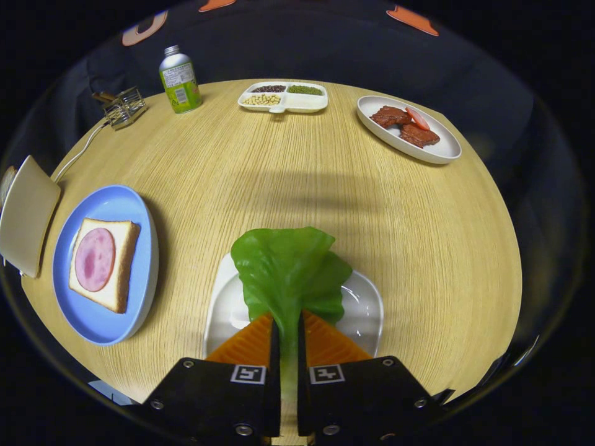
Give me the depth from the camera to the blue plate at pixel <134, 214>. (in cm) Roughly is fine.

17

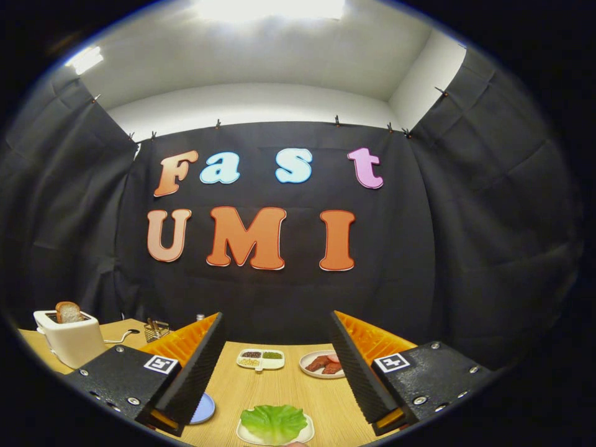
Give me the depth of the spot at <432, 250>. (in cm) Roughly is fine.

86

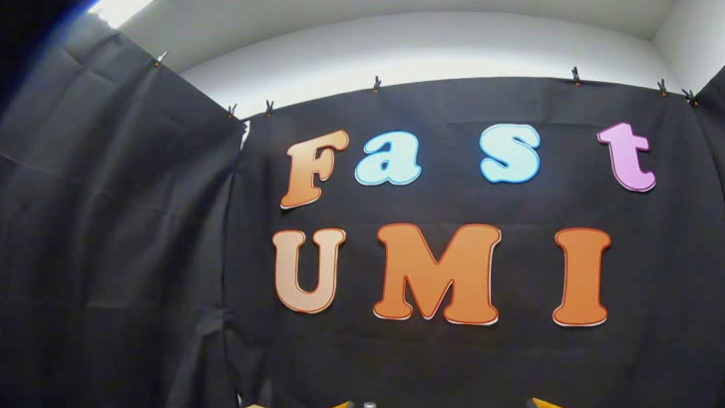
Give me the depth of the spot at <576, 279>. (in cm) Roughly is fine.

72

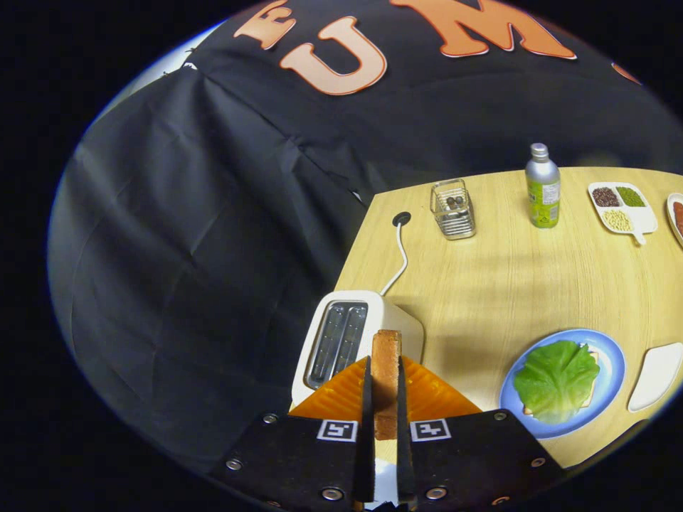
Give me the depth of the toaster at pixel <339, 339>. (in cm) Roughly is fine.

30

